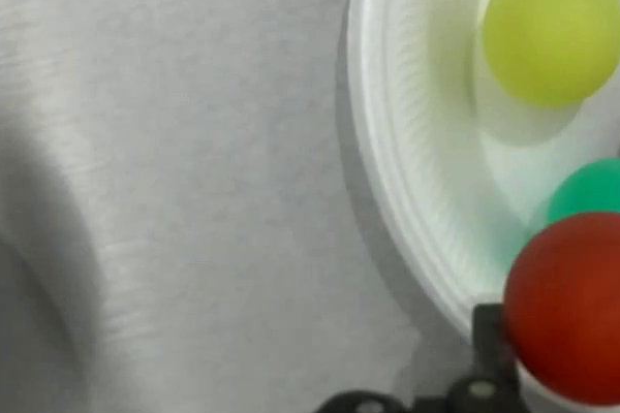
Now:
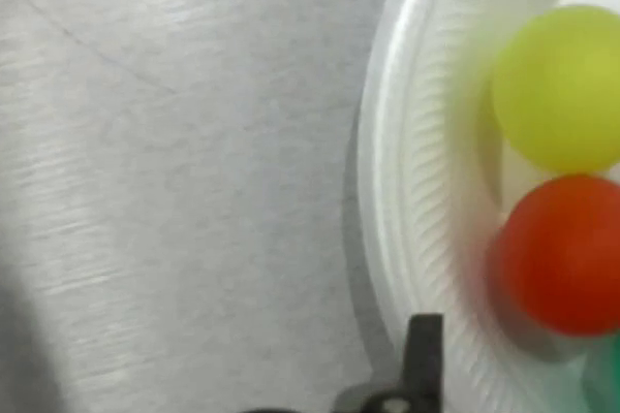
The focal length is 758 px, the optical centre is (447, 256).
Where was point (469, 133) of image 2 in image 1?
[444, 27]
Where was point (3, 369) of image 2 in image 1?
[45, 234]
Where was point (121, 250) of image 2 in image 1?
[142, 131]
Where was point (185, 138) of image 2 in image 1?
[195, 32]
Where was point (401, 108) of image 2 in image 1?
[384, 2]
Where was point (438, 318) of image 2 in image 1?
on the gripper
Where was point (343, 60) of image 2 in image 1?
out of view
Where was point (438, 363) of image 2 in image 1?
on the gripper
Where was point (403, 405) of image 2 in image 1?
on the gripper
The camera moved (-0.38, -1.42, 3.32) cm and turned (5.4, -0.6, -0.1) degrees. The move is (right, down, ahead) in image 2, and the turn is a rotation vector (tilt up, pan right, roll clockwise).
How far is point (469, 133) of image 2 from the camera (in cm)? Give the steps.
Same point in image 1: (444, 27)
Lens distortion: small
Corrected for the turn = (444, 27) rotated by (-5.4, 0.6, 0.1) degrees = (452, 103)
Shift in y = 103 - 133 = -30 px
Pixels from centre = 103 - 256 = -153 px
Depth = (focal length * move down - pixels from centre * move ahead) / shift = (758 * (-1.42) - (-153) * 3.32) / (-30) = (-1076.36 - (-507.96)) / (-30) = -568.4 / (-30) = 18.9 cm
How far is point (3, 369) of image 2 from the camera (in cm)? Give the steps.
Same point in image 1: (45, 234)
Lens distortion: small
Corrected for the turn = (45, 234) rotated by (-5.4, 0.6, 0.1) degrees = (54, 305)
Shift in y = 305 - 369 = -64 px
Pixels from centre = 305 - 256 = 49 px
Depth = (focal length * move down - pixels from centre * move ahead) / shift = (758 * (-1.42) - 49 * 3.32) / (-64) = (-1076.36 - 162.68) / (-64) = -1239.04 / (-64) = 19.4 cm
